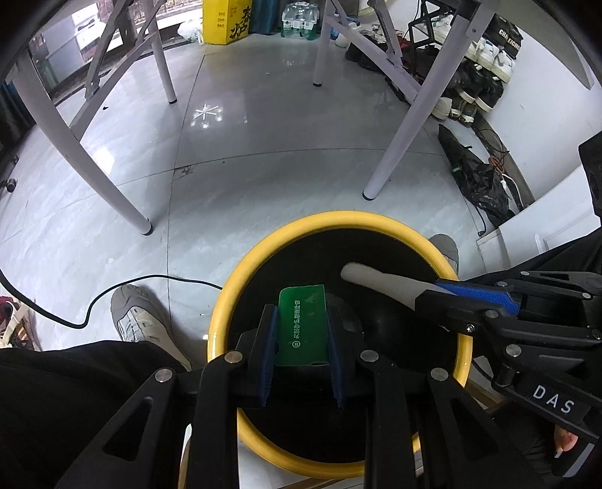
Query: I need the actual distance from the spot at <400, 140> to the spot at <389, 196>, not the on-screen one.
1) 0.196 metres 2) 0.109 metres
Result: 1)
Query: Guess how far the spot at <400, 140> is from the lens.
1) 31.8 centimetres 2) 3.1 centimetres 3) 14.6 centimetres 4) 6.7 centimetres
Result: 1)
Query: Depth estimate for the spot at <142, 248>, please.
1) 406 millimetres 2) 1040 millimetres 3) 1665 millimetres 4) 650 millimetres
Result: 1)
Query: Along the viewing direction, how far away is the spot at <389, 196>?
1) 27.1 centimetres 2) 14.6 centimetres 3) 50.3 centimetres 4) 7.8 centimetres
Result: 3)
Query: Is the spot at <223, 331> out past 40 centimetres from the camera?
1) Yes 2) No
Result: 2)
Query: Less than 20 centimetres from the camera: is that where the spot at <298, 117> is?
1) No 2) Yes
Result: 1)
